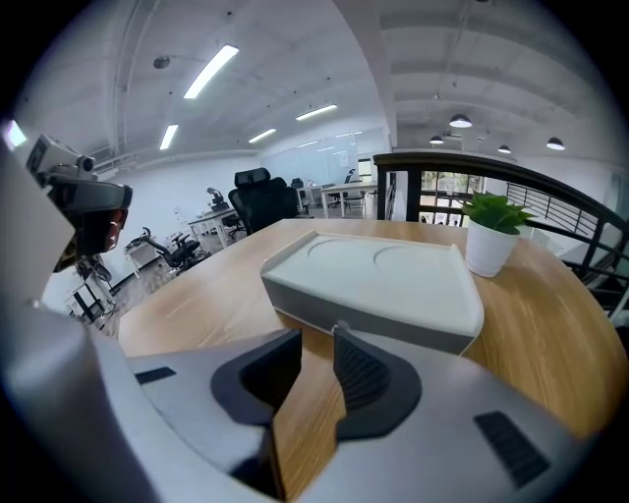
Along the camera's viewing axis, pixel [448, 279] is 0.123 m out.
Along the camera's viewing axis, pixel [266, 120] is 4.028 m out.
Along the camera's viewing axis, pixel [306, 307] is 0.176 m out.
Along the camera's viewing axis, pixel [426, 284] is 0.128 m out.
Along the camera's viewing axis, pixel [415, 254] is 0.174 m out.
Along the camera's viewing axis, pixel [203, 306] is 0.256 m out.
